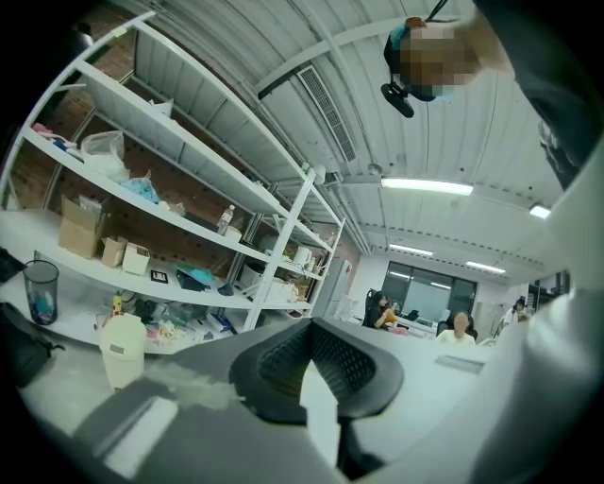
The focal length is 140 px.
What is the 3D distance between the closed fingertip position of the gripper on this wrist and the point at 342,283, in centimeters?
275.2

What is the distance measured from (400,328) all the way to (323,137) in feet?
8.904

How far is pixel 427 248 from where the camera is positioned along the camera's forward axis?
343.5cm

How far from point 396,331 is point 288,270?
1828 millimetres

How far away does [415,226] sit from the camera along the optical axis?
279.1 centimetres

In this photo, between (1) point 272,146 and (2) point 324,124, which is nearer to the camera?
(1) point 272,146

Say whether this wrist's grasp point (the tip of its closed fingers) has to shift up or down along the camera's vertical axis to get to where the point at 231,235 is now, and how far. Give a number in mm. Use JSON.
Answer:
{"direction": "up", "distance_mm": 114}

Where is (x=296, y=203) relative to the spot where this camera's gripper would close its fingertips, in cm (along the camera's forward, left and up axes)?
(115.9, 8.7, 43.0)

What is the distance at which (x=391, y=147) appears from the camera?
1.490m

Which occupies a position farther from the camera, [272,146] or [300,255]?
[300,255]

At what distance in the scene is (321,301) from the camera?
2.516 m

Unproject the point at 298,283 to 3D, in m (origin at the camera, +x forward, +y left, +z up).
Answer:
(1.843, 0.089, -0.505)

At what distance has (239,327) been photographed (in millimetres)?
1280

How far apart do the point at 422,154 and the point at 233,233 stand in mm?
2288

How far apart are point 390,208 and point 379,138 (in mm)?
1598

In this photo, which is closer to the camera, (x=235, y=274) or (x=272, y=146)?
(x=272, y=146)

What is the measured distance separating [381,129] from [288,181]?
4.329 ft

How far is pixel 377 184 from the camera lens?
1970 millimetres

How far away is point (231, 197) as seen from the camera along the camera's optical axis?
4.210 ft

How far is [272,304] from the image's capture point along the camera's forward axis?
1263 mm

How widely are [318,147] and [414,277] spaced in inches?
200.21

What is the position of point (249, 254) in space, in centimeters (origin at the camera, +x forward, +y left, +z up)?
(99.6, 40.6, -7.2)

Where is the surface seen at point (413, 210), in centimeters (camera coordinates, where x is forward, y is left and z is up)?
(237.0, -212.8, 68.1)

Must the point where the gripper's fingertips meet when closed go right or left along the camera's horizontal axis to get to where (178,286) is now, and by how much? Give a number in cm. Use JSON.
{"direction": "left", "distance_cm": 80.5}

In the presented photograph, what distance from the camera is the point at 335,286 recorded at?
2.504 meters

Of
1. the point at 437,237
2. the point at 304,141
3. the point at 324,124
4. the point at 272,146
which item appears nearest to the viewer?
the point at 272,146

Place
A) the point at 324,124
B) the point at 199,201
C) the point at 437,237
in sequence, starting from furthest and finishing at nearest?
the point at 437,237, the point at 324,124, the point at 199,201
